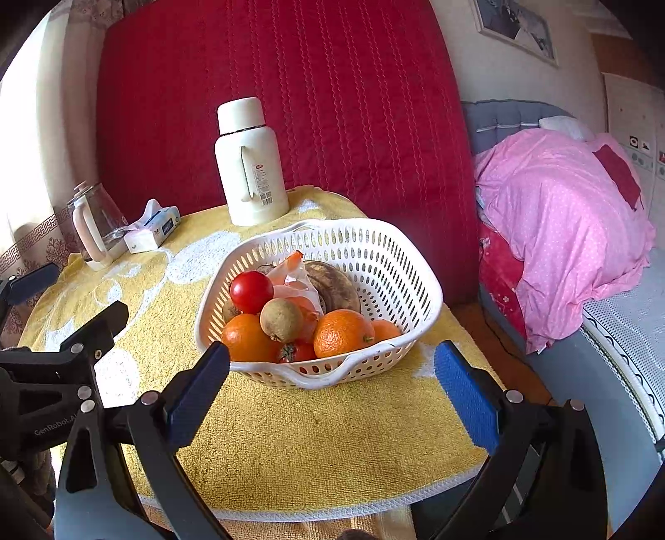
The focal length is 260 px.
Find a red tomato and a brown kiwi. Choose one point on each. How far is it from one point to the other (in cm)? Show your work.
Red tomato: at (252, 290), depth ≈ 16.2 cm
Brown kiwi: at (281, 318), depth ≈ 14.3 cm
Gap across the image ≈ 2.7 cm
Depth gap = 16.2 - 14.3 = 1.9 cm
Distance = √(gap across the image² + depth gap²) = √(2.7² + 1.9²) = 3.3 cm
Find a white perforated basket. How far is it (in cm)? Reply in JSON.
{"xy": [398, 265], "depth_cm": 21.9}
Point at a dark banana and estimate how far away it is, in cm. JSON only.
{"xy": [332, 281], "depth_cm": 23.4}
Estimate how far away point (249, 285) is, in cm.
16.2
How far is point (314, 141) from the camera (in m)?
0.904
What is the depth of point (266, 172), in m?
0.429
